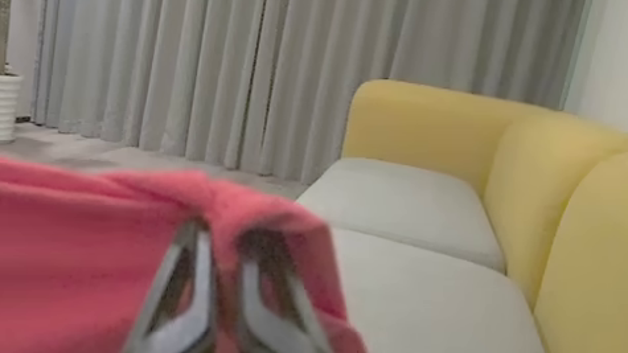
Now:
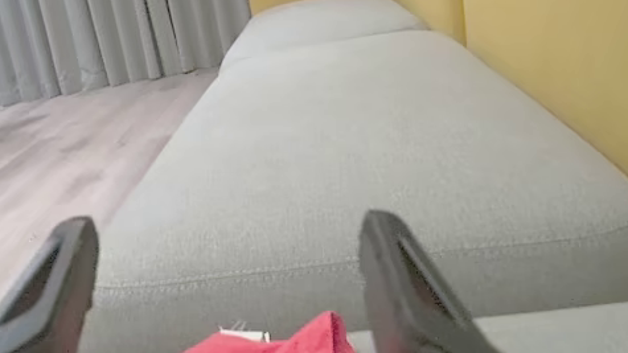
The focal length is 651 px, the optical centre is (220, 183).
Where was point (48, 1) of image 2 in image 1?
[161, 60]
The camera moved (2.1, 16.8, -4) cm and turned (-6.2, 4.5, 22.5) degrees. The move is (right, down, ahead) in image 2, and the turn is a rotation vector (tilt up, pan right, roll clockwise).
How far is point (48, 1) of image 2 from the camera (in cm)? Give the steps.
In image 1: (161, 60)
Lens distortion: small
Without the rotation = (161, 60) rotated by (6.2, -4.5, -22.5) degrees = (50, 29)
Disparity in y = 29 − 1 = 28 px
Pixels from centre = 29 − 183 = -154 px
Depth = (focal length × move down − pixels from centre × move ahead) ÷ disparity = (651 × 16.8 − (-154) × (-4)) ÷ 28 = (10936.8 − 616) ÷ 28 = 10320.8 ÷ 28 = 368.6 cm
